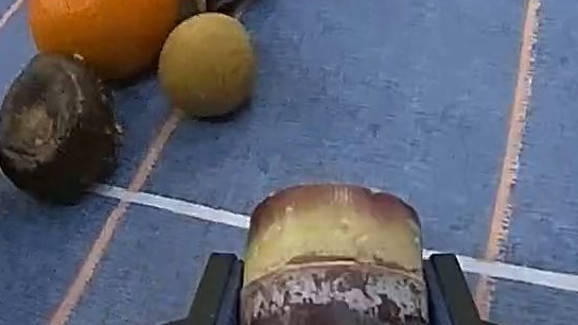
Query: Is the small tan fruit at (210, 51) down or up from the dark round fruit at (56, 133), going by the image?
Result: up
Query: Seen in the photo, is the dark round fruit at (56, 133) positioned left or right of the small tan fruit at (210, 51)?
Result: left
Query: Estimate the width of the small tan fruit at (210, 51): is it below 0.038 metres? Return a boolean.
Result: true
